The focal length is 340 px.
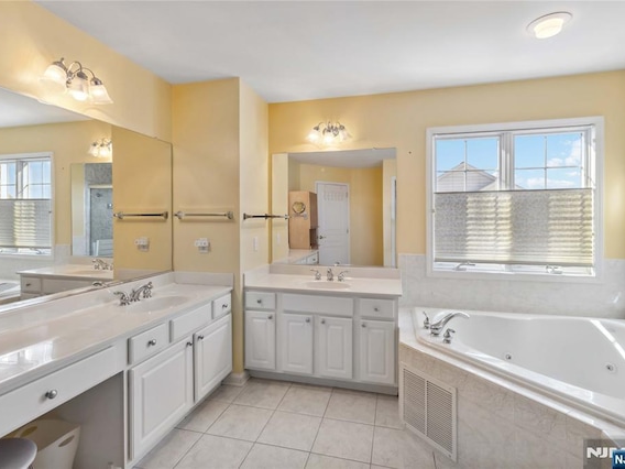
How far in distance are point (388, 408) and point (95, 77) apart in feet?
9.86

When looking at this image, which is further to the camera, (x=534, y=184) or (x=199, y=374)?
(x=534, y=184)

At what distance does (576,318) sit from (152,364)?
9.78 feet

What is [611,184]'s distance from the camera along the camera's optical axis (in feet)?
9.02

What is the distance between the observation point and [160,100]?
275 centimetres

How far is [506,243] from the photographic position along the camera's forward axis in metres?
2.95

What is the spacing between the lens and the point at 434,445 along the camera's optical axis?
2051mm

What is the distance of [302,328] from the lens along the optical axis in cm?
274

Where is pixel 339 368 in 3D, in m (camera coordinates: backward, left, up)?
(-2.67, -0.21, -1.05)

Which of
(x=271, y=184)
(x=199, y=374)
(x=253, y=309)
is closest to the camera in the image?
(x=199, y=374)

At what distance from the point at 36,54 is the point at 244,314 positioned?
216cm

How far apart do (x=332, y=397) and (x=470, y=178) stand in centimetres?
218

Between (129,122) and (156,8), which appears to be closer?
(156,8)

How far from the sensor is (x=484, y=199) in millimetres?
2991

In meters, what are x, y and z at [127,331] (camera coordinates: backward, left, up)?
(-1.68, 0.94, -0.49)

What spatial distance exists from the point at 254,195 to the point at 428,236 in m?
1.60

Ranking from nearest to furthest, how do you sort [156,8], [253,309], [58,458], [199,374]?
1. [58,458]
2. [156,8]
3. [199,374]
4. [253,309]

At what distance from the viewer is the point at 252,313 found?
282 cm

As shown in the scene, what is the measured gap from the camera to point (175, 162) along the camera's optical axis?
2.89m

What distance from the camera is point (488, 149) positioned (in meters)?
2.99

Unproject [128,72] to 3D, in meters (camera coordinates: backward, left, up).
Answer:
(-2.42, 1.34, 1.18)

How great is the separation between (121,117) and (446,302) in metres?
2.98
